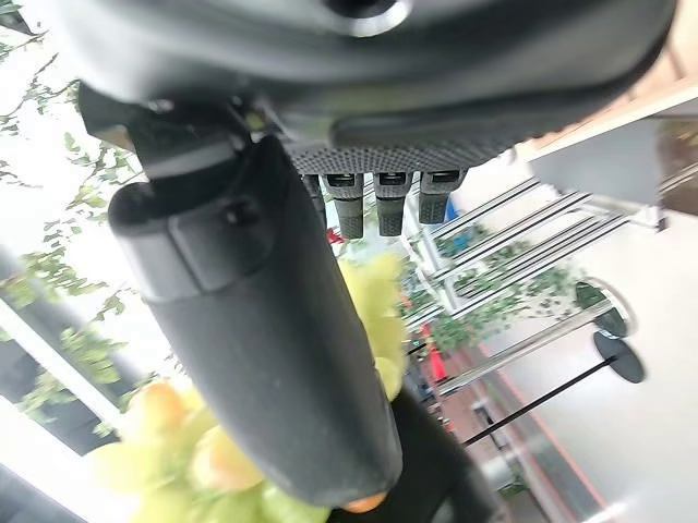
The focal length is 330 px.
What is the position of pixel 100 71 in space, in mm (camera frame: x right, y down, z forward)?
(-37, -30, 49)

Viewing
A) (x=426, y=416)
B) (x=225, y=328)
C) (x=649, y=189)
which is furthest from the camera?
(x=649, y=189)

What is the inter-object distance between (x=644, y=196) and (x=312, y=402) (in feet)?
2.052

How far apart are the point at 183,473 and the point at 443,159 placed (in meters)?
0.145

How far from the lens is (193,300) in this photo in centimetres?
6.3

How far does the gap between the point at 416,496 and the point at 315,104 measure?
0.147 metres

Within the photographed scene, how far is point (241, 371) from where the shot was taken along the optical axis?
7.7 centimetres

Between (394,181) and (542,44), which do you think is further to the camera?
(394,181)

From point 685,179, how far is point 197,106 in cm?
59.7

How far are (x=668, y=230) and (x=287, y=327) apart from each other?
1.349m

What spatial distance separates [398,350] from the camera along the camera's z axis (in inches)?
5.75

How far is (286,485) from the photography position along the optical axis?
4.16 inches

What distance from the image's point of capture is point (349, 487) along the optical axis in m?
0.107

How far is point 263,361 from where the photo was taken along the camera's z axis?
7.6 cm

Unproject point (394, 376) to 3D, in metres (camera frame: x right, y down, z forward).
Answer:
(0.021, 0.045, 0.142)

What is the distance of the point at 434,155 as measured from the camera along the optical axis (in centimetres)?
7.3

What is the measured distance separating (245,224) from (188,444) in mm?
115

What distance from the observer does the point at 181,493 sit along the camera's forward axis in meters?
0.127

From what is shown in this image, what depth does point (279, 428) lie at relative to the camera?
9.1 cm

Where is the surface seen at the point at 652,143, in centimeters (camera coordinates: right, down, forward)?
(41.1, -17.3, 43.5)

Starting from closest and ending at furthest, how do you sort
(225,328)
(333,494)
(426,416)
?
(225,328) < (333,494) < (426,416)

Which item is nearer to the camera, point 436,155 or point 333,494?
point 436,155
